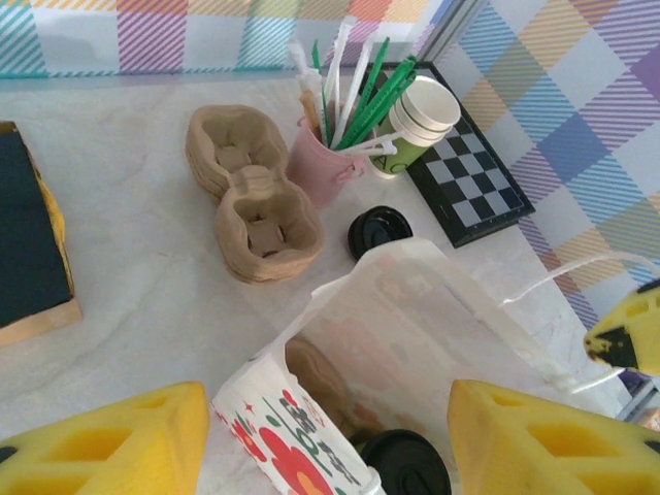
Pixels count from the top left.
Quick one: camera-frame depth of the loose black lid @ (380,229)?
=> ~56cm
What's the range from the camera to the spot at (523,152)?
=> ~76cm
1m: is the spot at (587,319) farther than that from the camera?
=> no
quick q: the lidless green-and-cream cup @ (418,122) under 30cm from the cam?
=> no
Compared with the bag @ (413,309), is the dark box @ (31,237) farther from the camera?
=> yes
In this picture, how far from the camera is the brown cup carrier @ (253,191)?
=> ~44cm
